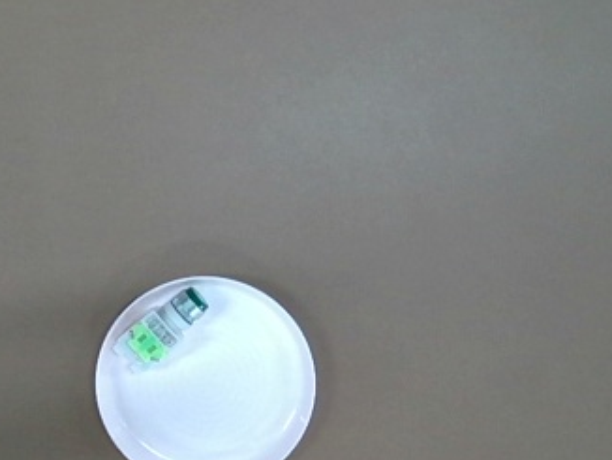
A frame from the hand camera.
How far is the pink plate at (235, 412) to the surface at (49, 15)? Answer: Roughly 14.2 inches.
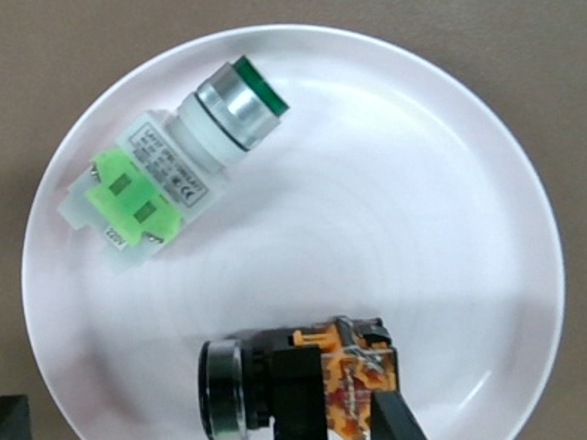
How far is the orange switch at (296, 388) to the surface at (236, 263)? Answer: Roughly 2.0 inches.
